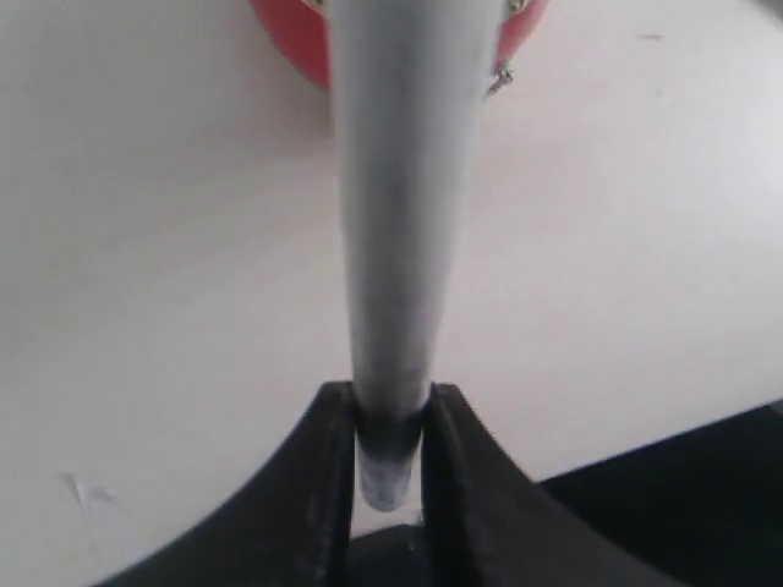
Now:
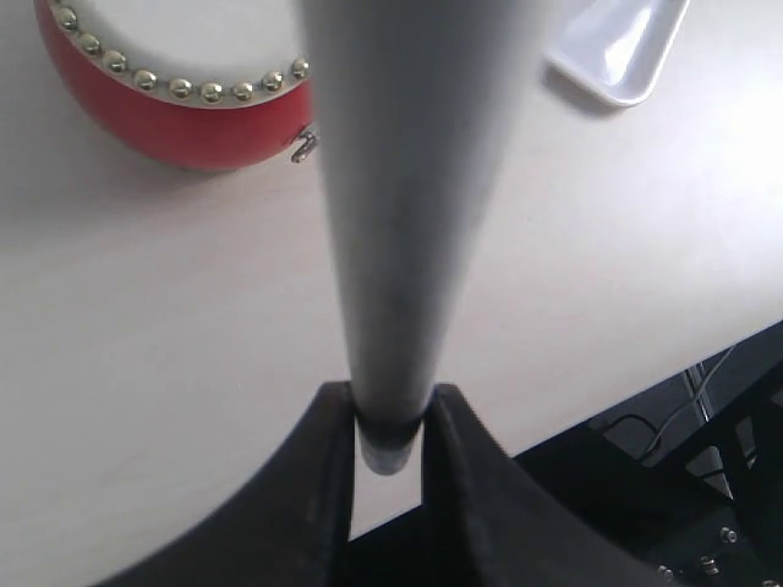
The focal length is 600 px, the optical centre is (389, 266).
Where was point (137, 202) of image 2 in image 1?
[307, 136]
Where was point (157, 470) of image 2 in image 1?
hidden
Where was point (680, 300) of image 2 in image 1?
out of view
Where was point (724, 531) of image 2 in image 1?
out of view
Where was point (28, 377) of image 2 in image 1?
[203, 307]
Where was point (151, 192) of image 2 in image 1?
[320, 125]
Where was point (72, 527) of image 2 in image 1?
[240, 453]
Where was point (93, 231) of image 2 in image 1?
[264, 165]
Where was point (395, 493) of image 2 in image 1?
[552, 458]
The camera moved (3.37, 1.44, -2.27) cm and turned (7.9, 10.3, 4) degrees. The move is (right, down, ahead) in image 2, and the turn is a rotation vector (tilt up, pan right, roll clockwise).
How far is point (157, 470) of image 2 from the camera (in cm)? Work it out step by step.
Match in image 1: hidden, so can't triangulate
Depth by eye: about 30.3 cm
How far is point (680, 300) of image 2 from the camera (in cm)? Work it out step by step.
Match in image 1: out of view, so can't triangulate
Depth by eye: about 41.2 cm
